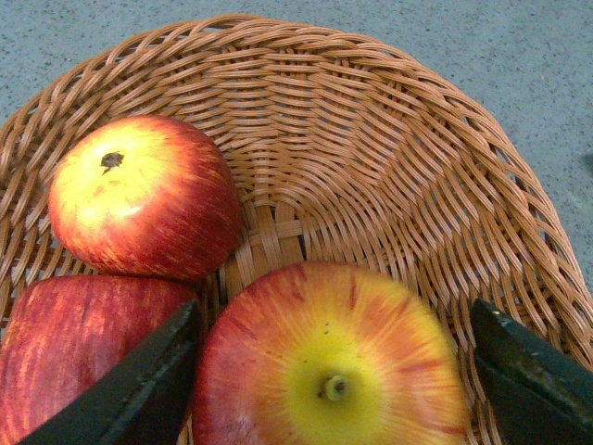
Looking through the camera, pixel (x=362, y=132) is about 19.3 centimeters away.
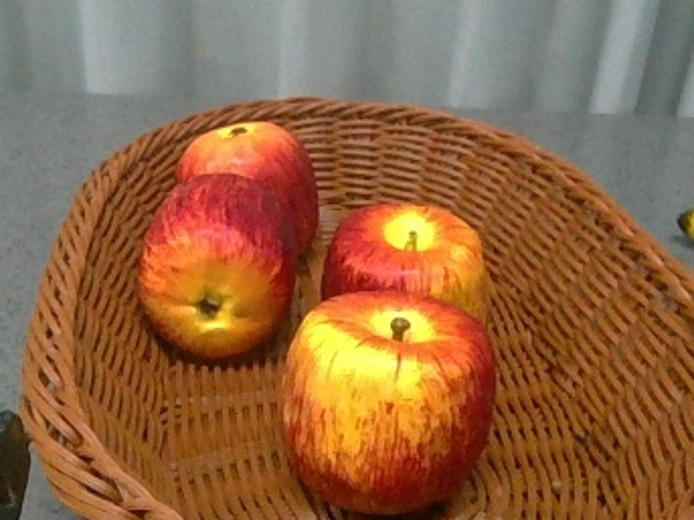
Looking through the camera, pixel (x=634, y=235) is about 34.5 centimeters away.
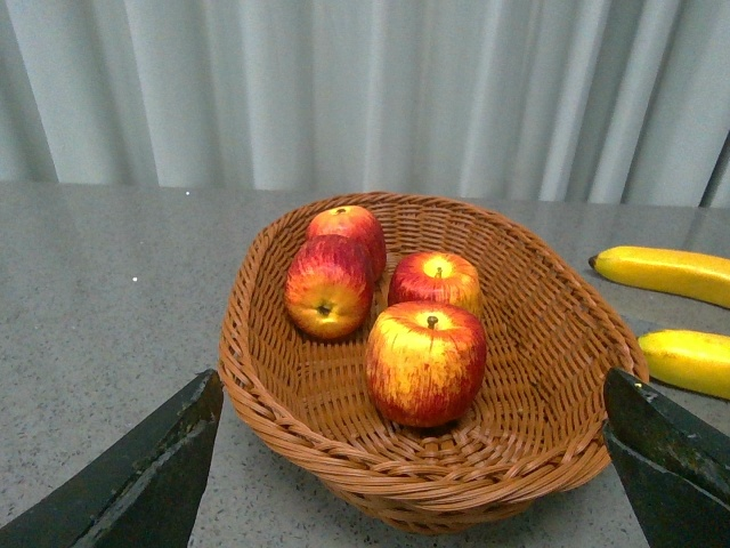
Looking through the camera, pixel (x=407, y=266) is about 32.2 centimeters away.
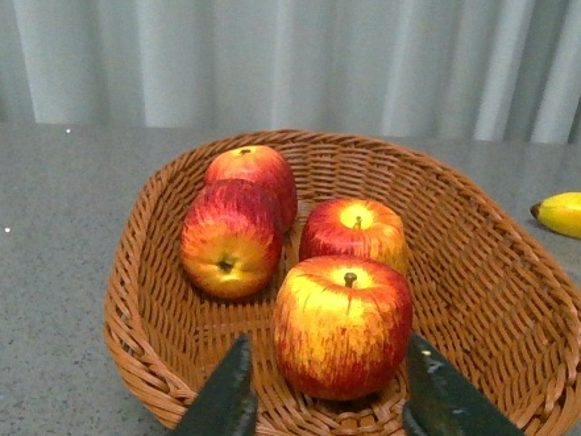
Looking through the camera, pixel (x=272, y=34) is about 62.6 centimeters away.
